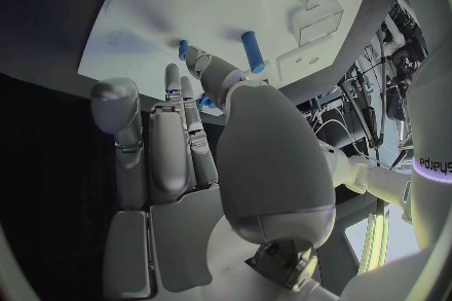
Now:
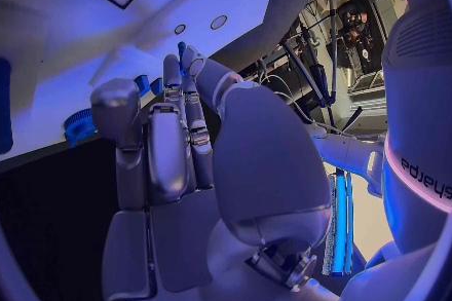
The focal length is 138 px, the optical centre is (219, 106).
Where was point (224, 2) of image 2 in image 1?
[319, 51]
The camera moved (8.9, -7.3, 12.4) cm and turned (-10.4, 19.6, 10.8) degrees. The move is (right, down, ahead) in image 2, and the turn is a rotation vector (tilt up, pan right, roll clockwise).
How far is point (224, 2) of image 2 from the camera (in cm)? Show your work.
Match in image 1: (319, 51)
Lens distortion: too large to triangulate
Estimated depth ≈ 13.1 cm
